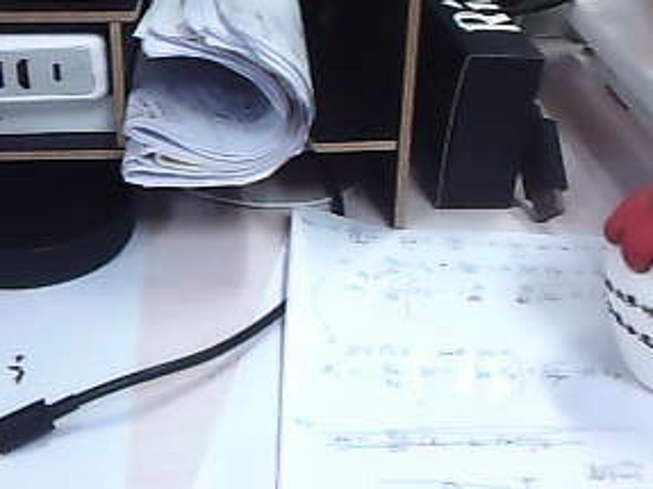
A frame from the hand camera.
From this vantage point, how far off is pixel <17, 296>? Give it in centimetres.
roughly 42.7 centimetres
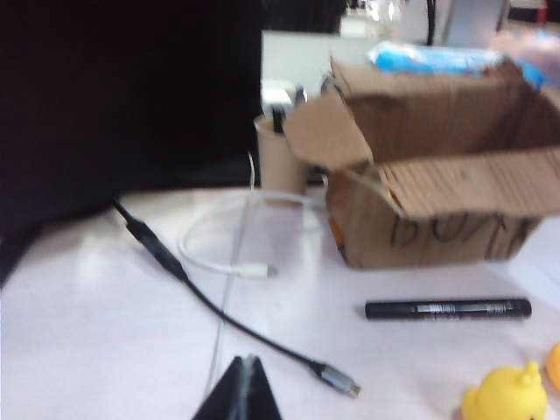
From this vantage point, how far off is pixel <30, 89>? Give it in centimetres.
roughly 28.4 centimetres
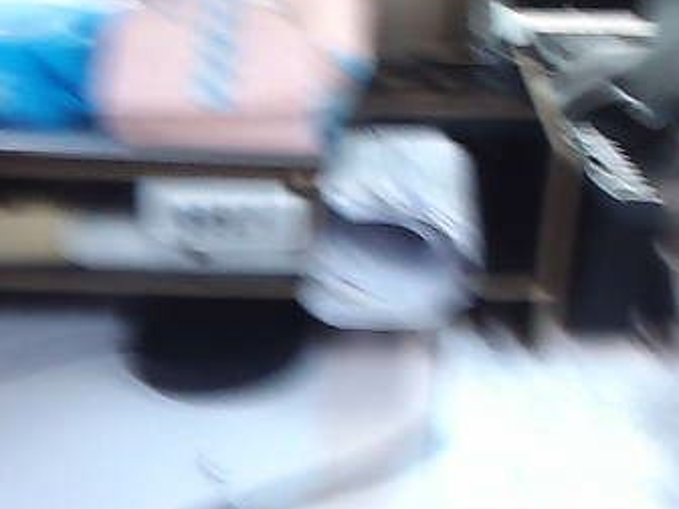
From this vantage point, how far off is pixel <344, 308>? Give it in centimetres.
roughly 45.2 centimetres
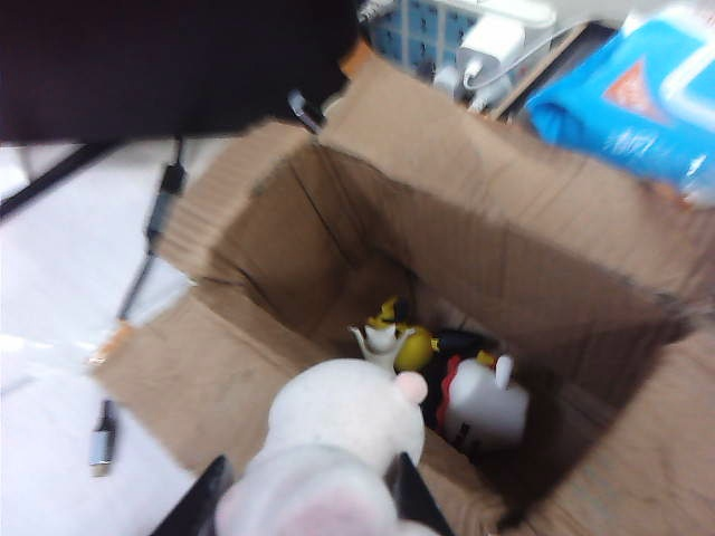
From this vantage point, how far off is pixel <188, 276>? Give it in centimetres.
roughly 25.6 centimetres
